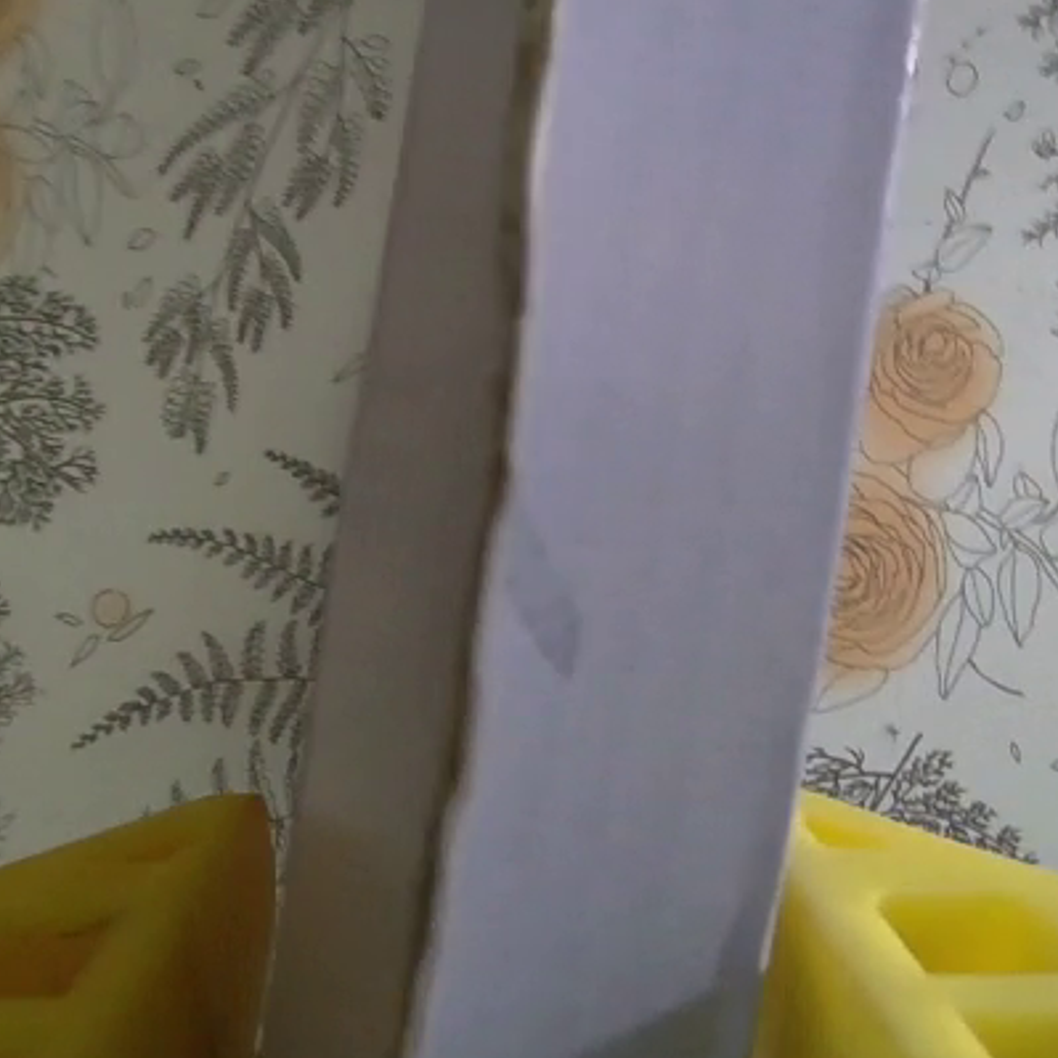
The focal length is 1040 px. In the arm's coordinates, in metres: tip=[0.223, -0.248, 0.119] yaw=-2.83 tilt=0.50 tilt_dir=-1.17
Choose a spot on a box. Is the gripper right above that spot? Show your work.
Box: at (680, 489)
Where the gripper would land: (495, 841)
Gap right in the picture ≈ 0.013 m
Gap up in the picture ≈ 0.031 m
Picture right, in the arm's axes = (cos(yaw), sin(yaw)) = (cos(-2.83), sin(-2.83)) = (-0.952, -0.307)
Picture up, in the arm's axes = (-sin(yaw), cos(yaw)) = (0.307, -0.952)
Move = gap right × picture right + gap up × picture up = 0.013 × (-0.952, -0.307) + 0.031 × (0.307, -0.952) = (-0.003, -0.034) m
Goal = tip + move = (0.223, -0.248) + (-0.003, -0.034) = (0.220, -0.282) m
Distance to move = √((-0.003)² + (-0.034)²) = 0.034 m
Lined up (within 0.02 m)? 0.034 ≥ 0.02, so no
